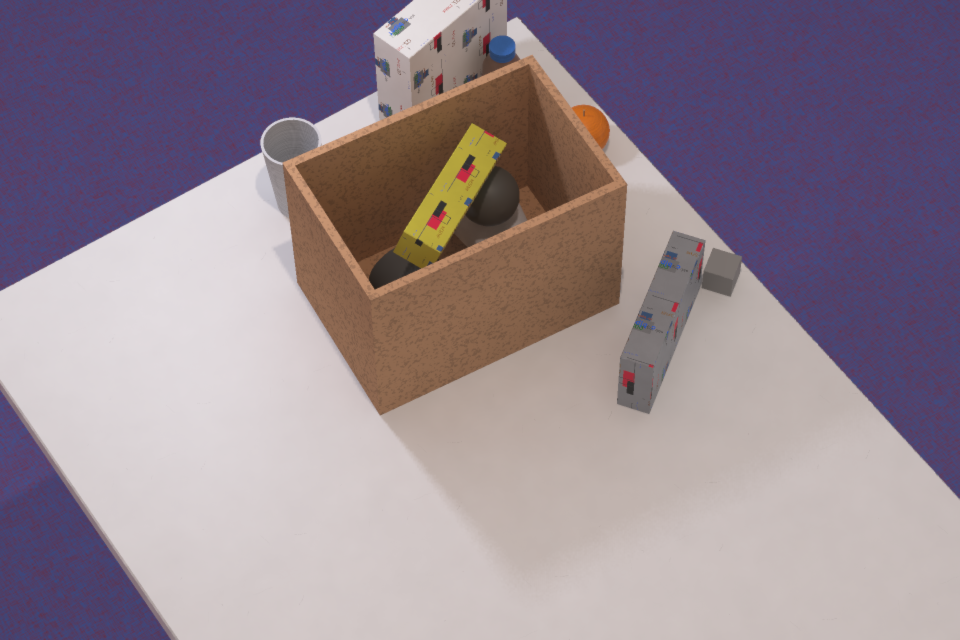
How much distance separates the camera from the box at pixel (450, 197)? Tell me briefly. 2.56 m.
Tell me which of the spot at (479, 105) and the spot at (894, 385) sits nearer to the lens. Tell me briefly. The nearer one is the spot at (479, 105).
I'd like the distance from the camera to the ball at pixel (495, 199). Tell me briefly. Somewhere near 2.65 m.
Has the block at pixel (721, 272) got more than 1.4 m of space between it and the camera? yes
Answer this for the image: the spot at (427, 85) closer to the camera than the spot at (9, 151)? yes
How far into the scene is the spot at (685, 303), counting from the camera? Tell me briefly. The spot at (685, 303) sits about 2.67 m away.
